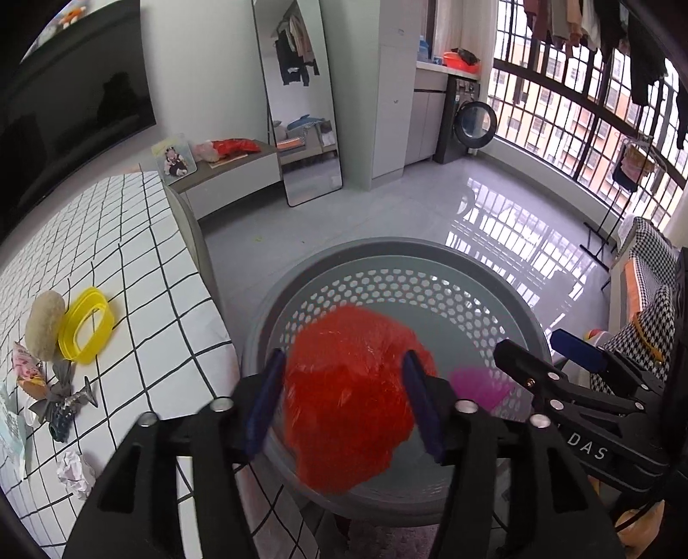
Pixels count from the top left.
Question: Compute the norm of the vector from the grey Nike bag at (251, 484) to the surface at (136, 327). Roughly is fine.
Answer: This photo doesn't show any grey Nike bag.

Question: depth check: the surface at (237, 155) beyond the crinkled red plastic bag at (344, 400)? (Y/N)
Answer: Y

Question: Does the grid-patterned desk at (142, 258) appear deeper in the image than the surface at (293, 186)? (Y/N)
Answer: N

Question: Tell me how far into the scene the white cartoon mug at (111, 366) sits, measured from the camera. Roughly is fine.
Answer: I don't see a white cartoon mug.

